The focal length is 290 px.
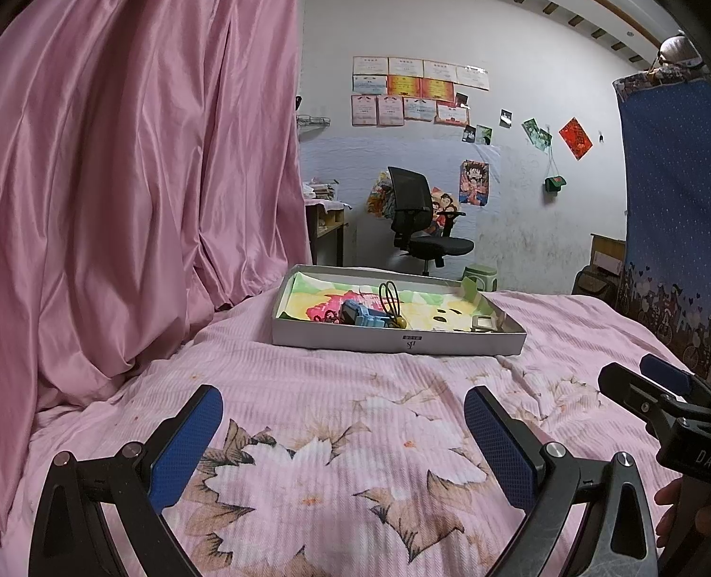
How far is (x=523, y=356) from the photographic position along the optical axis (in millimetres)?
367

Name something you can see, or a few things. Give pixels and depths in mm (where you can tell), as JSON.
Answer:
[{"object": "blue clip", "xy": [361, 316], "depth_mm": 348}, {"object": "shallow grey box", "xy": [398, 342], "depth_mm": 338}, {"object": "pink curtain", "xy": [112, 188], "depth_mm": 323}, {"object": "black hair tie", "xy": [389, 294]}, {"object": "blue cloth", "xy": [671, 202]}, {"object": "black office chair", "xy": [420, 221]}]

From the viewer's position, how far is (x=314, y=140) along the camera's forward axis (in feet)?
6.98

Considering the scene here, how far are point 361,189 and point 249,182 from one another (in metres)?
1.31

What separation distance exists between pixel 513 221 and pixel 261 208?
203.6 centimetres

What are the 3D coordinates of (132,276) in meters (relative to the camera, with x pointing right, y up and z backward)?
(-0.351, 0.024, -0.362)

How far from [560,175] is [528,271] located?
3.115ft

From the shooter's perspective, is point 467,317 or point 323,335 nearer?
point 323,335

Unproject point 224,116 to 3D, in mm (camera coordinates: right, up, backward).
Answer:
(-452, 618, -824)

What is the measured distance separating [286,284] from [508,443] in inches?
16.97

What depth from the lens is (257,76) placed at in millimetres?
993

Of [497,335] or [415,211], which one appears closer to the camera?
[497,335]

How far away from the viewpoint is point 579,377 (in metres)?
0.30

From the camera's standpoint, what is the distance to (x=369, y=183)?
7.208ft

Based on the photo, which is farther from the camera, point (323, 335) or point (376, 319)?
point (376, 319)

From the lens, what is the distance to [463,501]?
0.398 feet

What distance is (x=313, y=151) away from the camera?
2.15m

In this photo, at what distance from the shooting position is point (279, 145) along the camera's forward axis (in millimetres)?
1100
